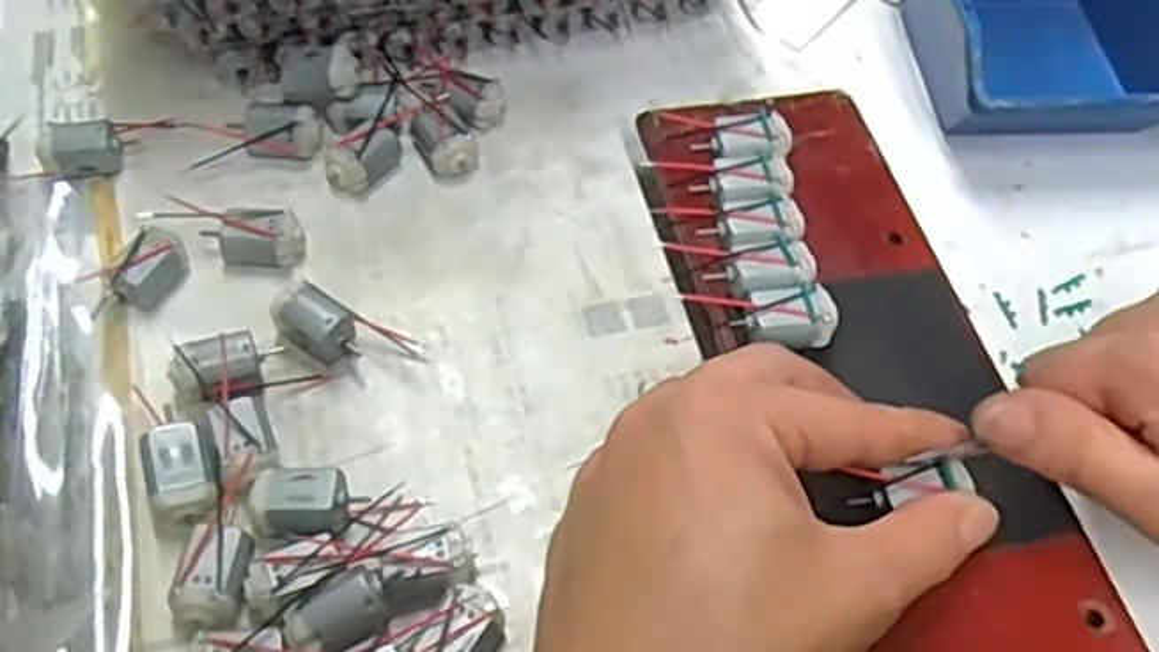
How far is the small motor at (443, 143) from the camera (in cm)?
41.7
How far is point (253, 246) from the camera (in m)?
0.38
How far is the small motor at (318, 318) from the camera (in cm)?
36.3
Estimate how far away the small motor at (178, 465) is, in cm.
32.7
